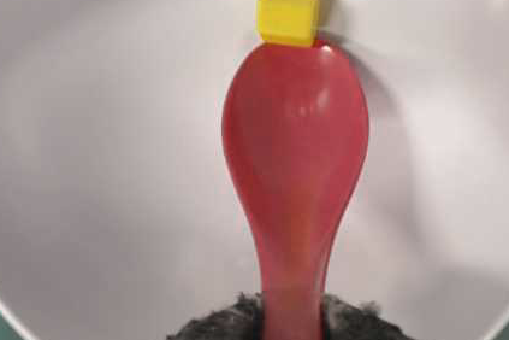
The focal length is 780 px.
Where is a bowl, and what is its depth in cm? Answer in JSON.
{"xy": [71, 176], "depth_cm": 20.8}
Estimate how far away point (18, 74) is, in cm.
19.3
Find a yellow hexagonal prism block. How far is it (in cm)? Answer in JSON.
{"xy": [284, 13], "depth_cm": 19.2}
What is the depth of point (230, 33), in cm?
21.5
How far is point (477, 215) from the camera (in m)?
0.197
